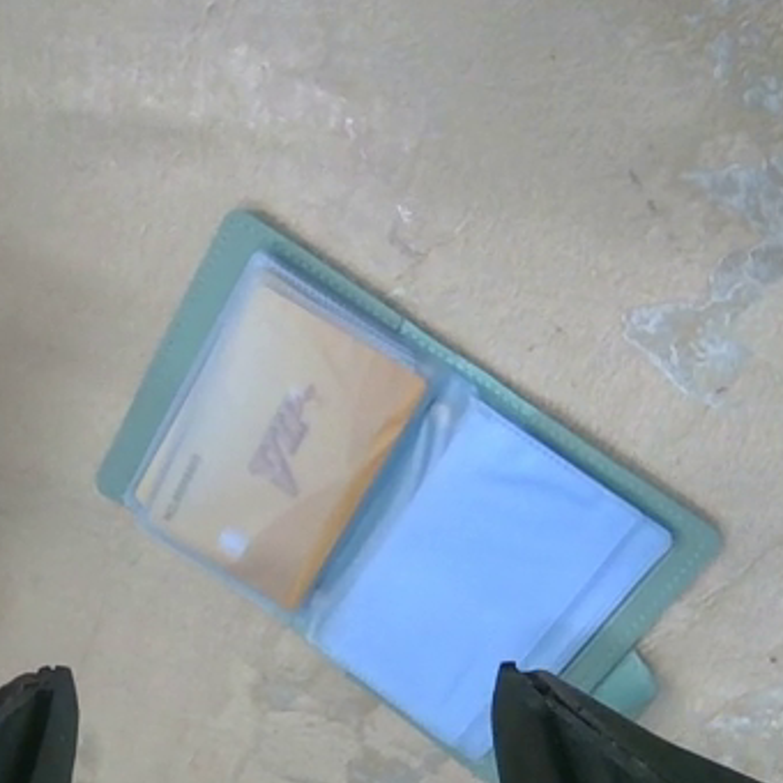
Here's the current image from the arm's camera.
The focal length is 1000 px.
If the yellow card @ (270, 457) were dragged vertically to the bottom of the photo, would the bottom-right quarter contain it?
no
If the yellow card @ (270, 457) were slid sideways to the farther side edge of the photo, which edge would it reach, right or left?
right
